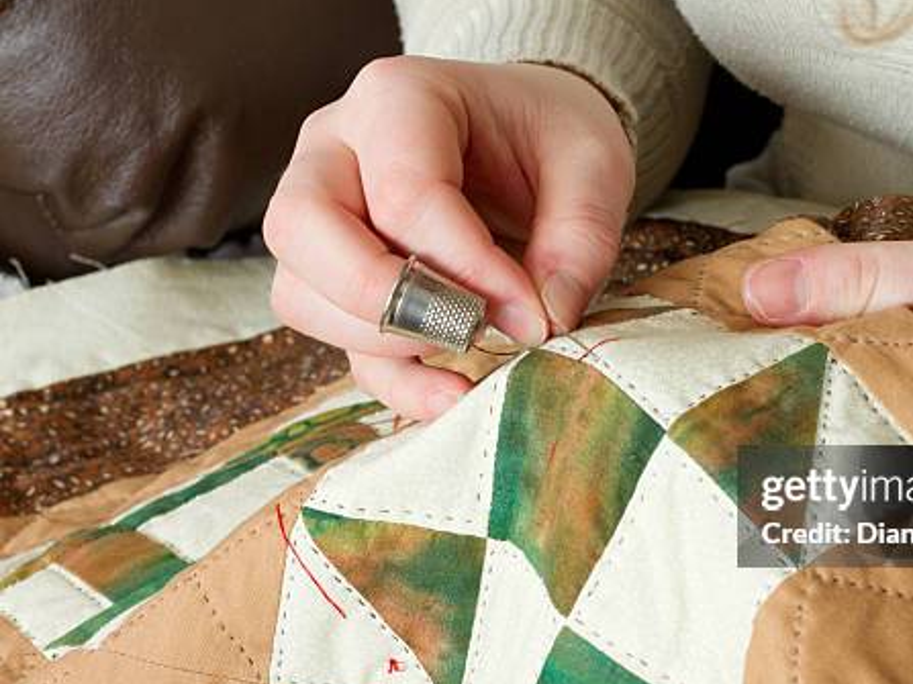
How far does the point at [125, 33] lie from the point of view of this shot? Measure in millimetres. 642 mm
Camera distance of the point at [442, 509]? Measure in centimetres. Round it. 47 cm
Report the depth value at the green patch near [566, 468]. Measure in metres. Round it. 0.45 m
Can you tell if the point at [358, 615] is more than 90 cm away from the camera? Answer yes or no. No
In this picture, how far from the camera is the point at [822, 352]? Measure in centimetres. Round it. 45 cm
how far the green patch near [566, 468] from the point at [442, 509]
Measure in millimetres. 37 mm
